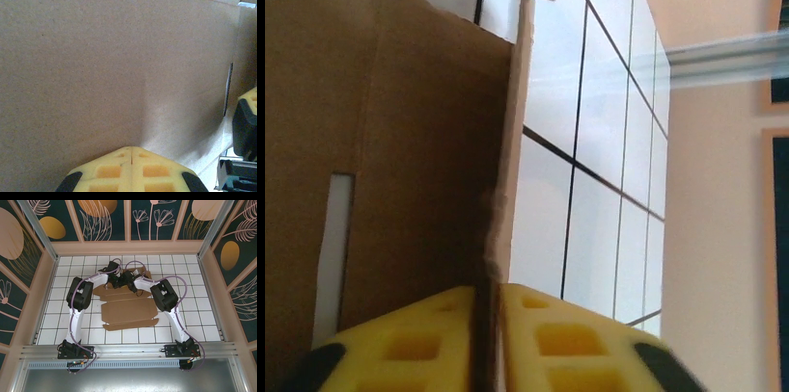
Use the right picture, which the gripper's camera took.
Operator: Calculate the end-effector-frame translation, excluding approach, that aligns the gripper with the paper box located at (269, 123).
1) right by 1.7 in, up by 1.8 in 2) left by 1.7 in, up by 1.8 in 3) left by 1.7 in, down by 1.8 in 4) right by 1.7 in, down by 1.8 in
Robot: 2)
